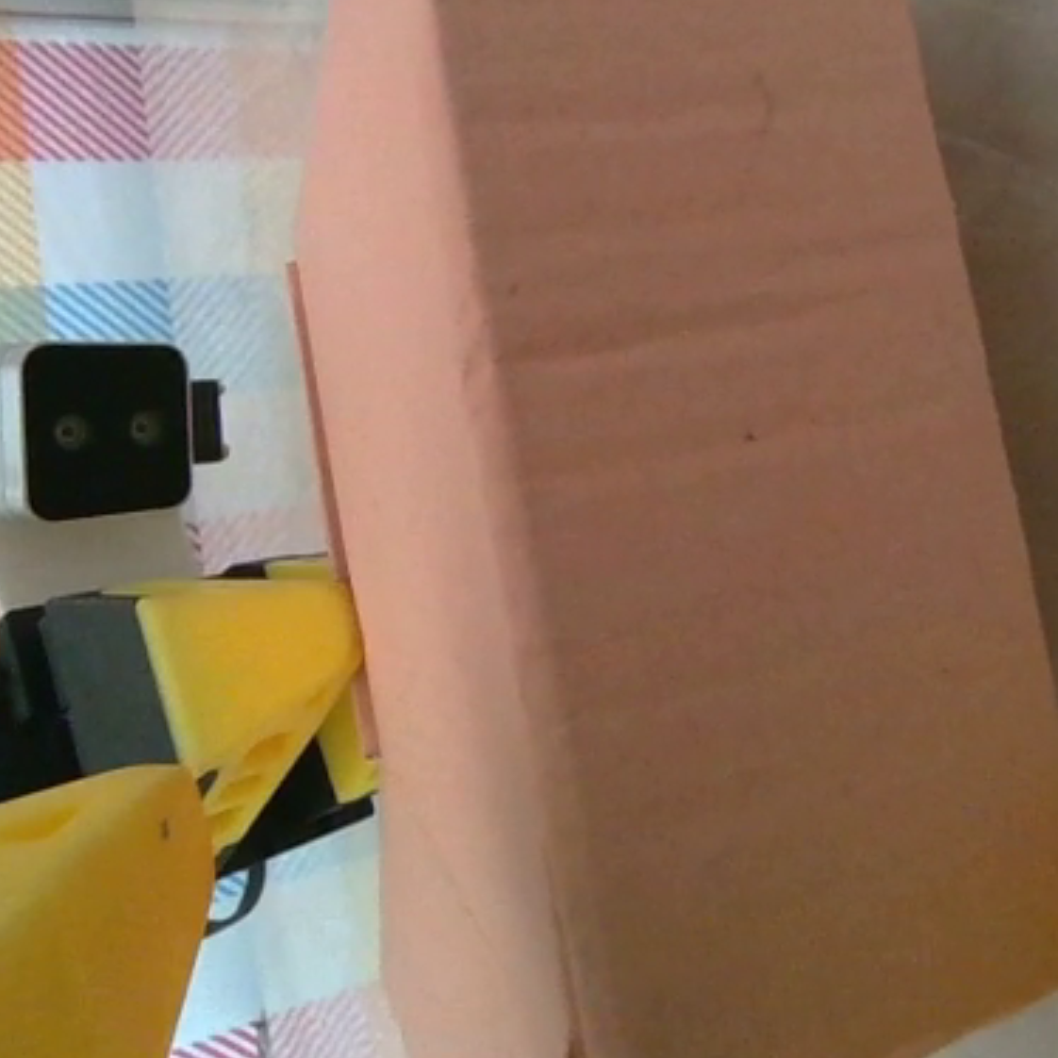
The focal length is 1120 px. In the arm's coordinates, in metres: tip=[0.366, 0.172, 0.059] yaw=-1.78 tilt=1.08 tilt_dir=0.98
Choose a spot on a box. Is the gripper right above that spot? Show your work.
Box: pixel (705, 456)
Where the gripper would land: (649, 818)
Offset right in the image ≈ 0.012 m
Offset up in the image ≈ 0.032 m
Image right, in the arm's axes = (cos(yaw), sin(yaw)) = (cos(-1.78), sin(-1.78)) = (-0.208, -0.978)
Image up, in the arm's axes = (-sin(yaw), cos(yaw)) = (0.978, -0.208)
Move = offset right × image right + offset up × image up = 0.012 × (-0.208, -0.978) + 0.032 × (0.978, -0.208) = (0.029, -0.018) m
Target = tip + move = (0.366, 0.172) + (0.029, -0.018) = (0.395, 0.154) m
Length of the move = √(0.029² + (-0.018)²) = 0.034 m
Lined up (within 0.02 m)? 0.034 ≥ 0.02, so no
